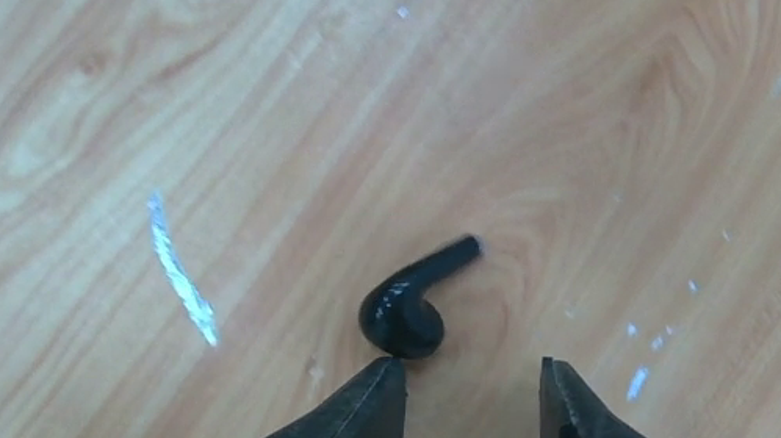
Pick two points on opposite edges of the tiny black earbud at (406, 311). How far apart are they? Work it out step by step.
Actual span ≈ 2.5 cm
Edges: (387, 353), (435, 250)
Apparent span = sqrt((435 - 387)^2 + (353 - 250)^2) = 114 px
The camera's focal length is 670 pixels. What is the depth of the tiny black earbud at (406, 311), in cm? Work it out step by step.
Distance from the camera = focal length * actual span / apparent span = 670 * 2.5 / 114 = 14.7 cm
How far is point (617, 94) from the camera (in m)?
0.153
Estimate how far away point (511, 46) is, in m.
0.148
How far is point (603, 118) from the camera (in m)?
0.154
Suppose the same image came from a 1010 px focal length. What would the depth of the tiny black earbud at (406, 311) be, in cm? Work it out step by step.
Distance from the camera = focal length * actual span / apparent span = 1010 * 2.5 / 114 = 22.1 cm
